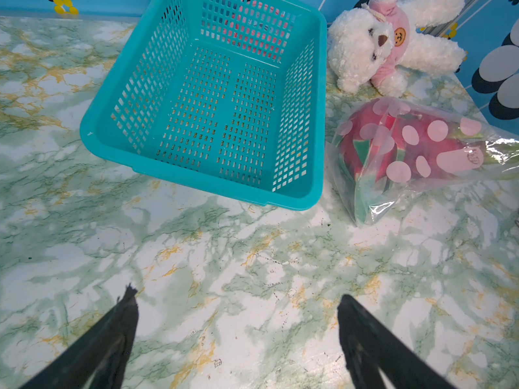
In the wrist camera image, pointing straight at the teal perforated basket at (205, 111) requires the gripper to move up.
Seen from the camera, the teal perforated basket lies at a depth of 38 cm.
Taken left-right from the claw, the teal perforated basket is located 5 cm to the left.
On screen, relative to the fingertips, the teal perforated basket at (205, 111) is higher.
